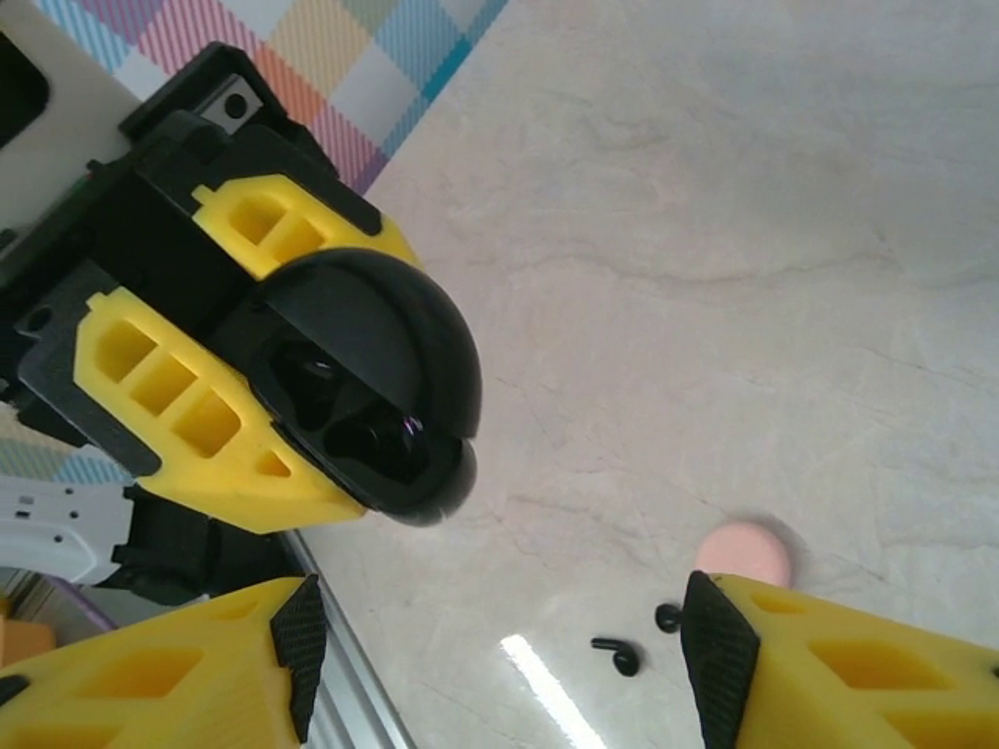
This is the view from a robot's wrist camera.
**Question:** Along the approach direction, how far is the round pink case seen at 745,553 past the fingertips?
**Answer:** 18.6 cm

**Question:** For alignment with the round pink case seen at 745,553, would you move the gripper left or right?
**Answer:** right

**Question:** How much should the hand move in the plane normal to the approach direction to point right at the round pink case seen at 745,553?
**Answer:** right 13.4 cm, down 15.9 cm

